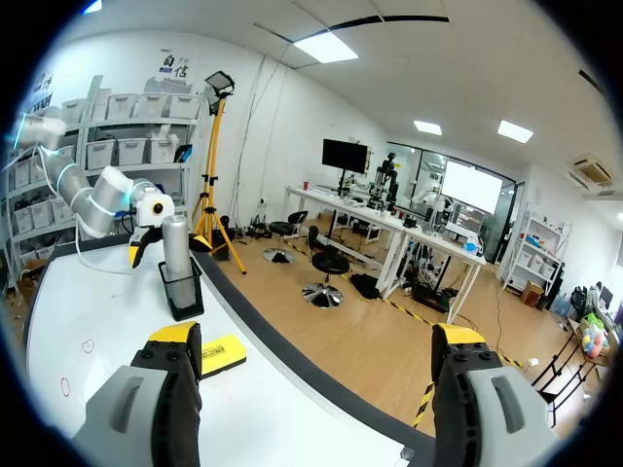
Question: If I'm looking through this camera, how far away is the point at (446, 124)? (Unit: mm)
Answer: I'd estimate 3083 mm.

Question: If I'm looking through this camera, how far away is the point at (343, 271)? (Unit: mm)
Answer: I'd estimate 1561 mm.

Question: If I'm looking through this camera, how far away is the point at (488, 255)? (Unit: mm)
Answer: I'd estimate 4015 mm.

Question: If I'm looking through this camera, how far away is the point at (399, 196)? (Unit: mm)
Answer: I'd estimate 5565 mm.

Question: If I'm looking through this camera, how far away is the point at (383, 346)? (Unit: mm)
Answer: I'd estimate 1309 mm.

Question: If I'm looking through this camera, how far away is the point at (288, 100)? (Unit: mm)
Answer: I'd estimate 2656 mm.

